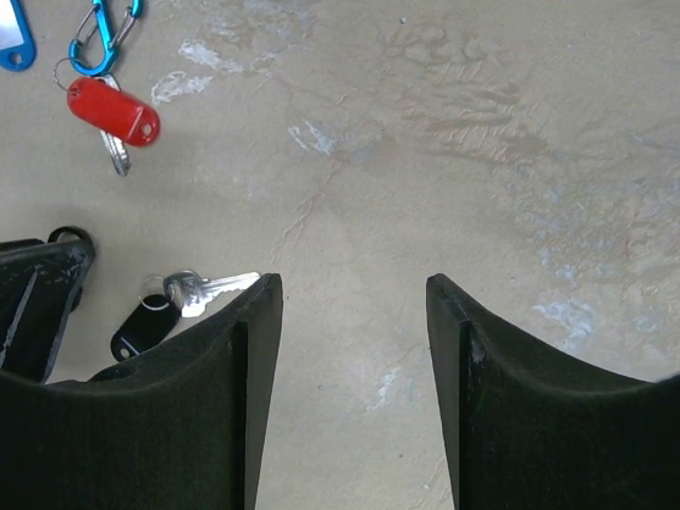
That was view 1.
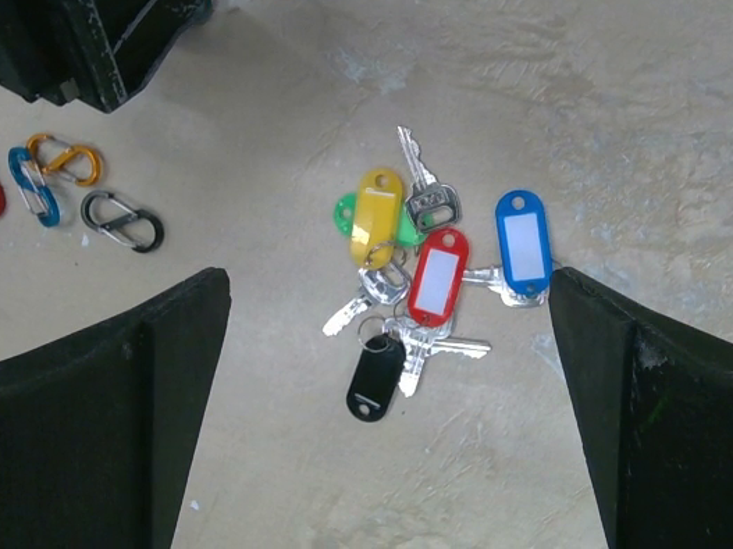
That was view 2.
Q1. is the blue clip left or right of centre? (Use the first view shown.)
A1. left

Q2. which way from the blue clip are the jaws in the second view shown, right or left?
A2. right

